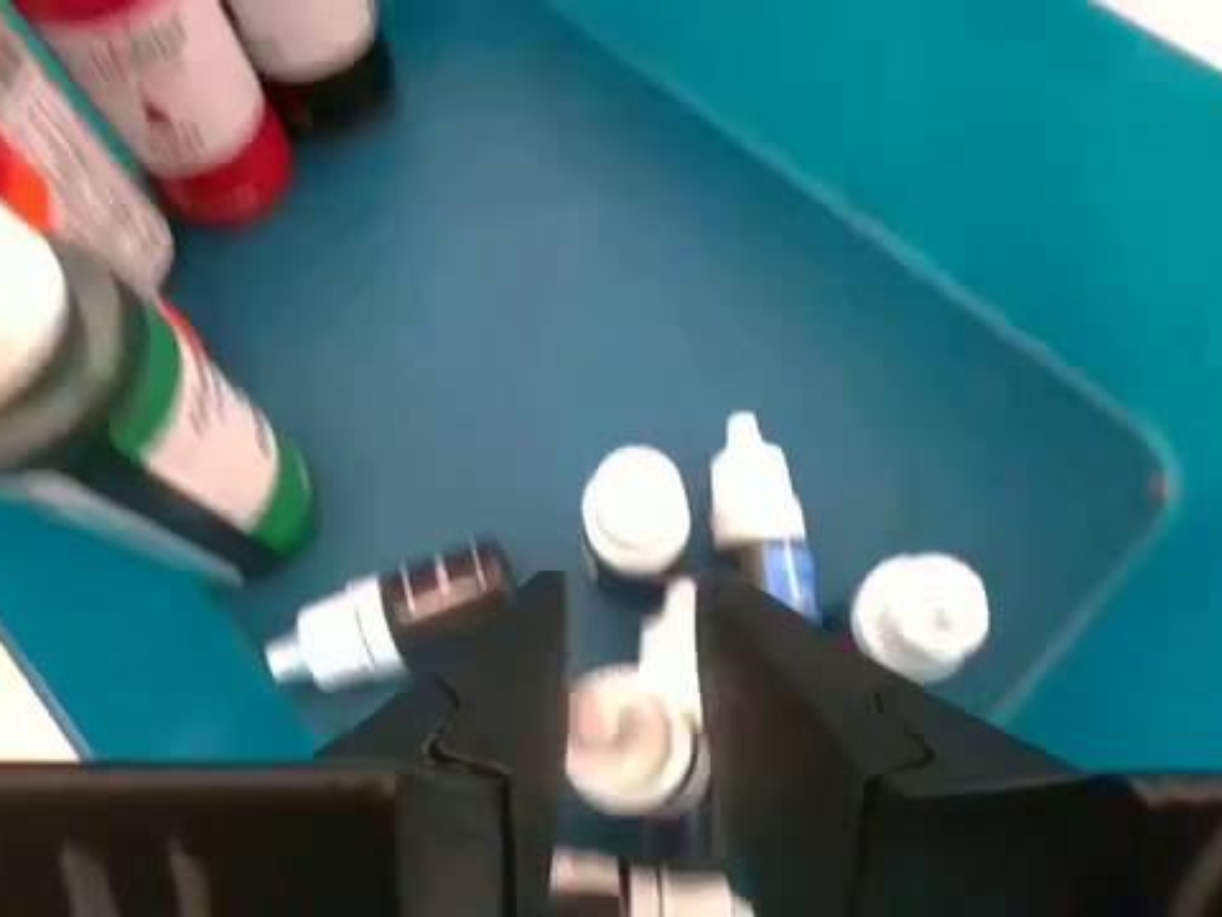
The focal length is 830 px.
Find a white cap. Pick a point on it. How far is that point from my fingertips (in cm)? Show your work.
Where the fingertips would meet: pixel (639, 610), depth ~ 11.0 cm
White cap: pixel (922, 594), depth ~ 12.3 cm
Forward = object depth - fingertip depth = 12.3 - 11.0 = 1.3 cm
Right of the fingertips ~ 4.4 cm
Down from the fingertips ~ 0.0 cm
Distance = sqrt(forward**2 + right**2 + down**2) = sqrt(1.3**2 + 4.4**2 + 0.0**2) = 4.6 cm
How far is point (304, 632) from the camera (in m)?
0.155
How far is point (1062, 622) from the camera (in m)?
0.162
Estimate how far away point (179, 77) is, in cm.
16.7
